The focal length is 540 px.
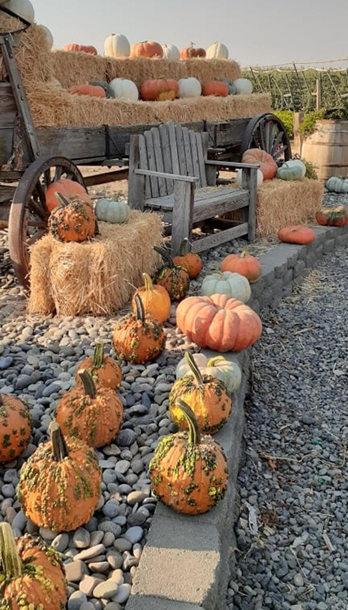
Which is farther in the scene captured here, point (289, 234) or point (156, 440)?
point (289, 234)

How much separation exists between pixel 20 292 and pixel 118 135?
207 cm

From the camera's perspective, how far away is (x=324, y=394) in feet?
11.4

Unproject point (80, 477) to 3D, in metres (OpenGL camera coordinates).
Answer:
(-0.30, -0.54, -1.72)

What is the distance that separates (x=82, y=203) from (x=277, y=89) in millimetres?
22076

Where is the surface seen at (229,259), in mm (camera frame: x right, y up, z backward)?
(434, 354, -4277)

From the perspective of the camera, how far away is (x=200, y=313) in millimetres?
3018

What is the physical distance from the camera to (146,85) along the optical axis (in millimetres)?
7680

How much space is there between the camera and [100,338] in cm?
320

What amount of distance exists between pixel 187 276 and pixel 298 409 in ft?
3.89

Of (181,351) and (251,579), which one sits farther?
(181,351)

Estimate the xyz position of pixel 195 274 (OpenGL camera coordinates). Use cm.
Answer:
(17, 24, -432)

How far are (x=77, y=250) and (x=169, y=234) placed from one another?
1730 millimetres

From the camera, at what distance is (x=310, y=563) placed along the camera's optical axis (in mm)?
2195

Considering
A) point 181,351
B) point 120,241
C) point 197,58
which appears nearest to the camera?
point 181,351

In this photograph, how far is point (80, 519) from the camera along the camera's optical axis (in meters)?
1.74

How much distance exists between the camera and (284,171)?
6.83 m

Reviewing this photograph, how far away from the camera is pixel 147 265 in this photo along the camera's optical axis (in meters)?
4.06

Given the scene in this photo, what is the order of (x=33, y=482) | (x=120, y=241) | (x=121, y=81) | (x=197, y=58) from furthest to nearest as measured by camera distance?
(x=197, y=58), (x=121, y=81), (x=120, y=241), (x=33, y=482)

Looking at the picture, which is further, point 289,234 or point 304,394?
point 289,234

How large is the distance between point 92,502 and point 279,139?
299 inches

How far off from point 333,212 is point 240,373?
173 inches

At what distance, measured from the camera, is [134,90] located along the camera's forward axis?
719 centimetres
